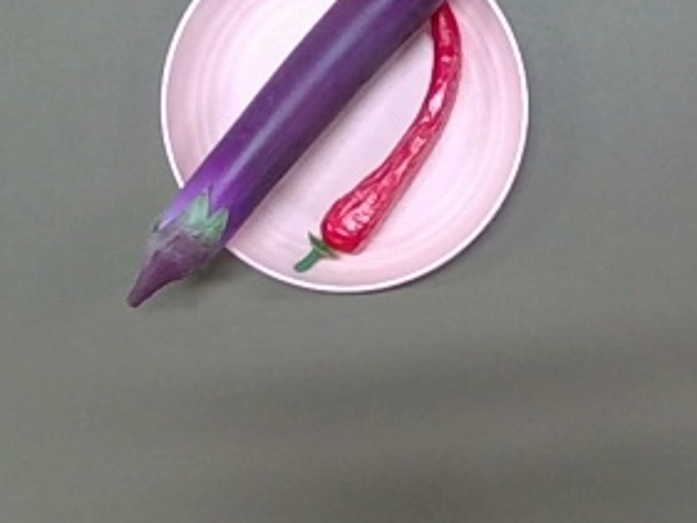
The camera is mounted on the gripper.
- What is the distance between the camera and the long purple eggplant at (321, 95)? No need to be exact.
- 0.47 meters.
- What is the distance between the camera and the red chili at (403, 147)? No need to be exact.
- 0.52 meters.
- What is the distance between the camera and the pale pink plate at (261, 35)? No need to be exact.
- 0.53 meters.
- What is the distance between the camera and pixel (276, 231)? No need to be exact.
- 0.53 meters.
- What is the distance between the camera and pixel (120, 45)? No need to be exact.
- 0.55 meters.
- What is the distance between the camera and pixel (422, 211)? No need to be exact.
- 0.53 meters.
